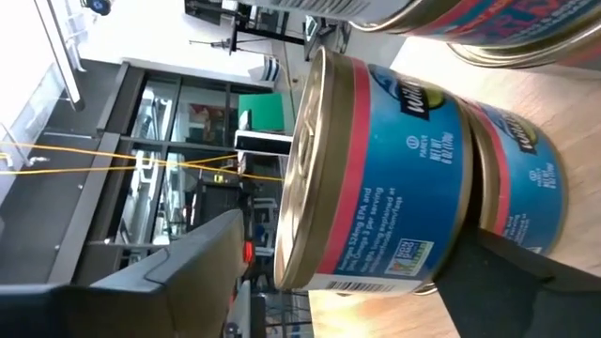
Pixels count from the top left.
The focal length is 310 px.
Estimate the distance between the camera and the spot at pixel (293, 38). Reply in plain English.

Looks like 3.48 meters.

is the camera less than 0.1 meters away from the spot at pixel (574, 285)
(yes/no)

yes

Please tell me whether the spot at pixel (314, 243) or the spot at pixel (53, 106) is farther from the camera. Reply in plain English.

Probably the spot at pixel (53, 106).

